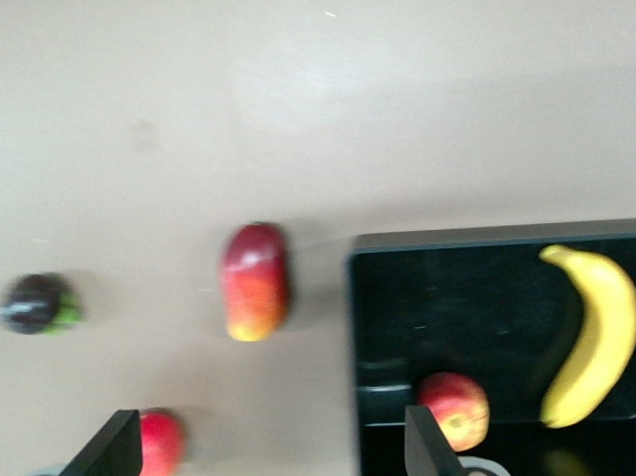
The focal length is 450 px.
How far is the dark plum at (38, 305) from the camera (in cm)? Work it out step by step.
Physical size ≈ 6.2 cm
Edges: (36, 274), (40, 333)
Size in pixels = √((40 − 36)² + (333 − 274)²) = 59 px
Distance from the camera = focal length × physical size ÷ size in pixels = 450 × 6.2 ÷ 59 = 47.3 cm
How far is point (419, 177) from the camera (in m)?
0.438
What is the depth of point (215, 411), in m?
0.515
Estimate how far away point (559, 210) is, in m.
0.437
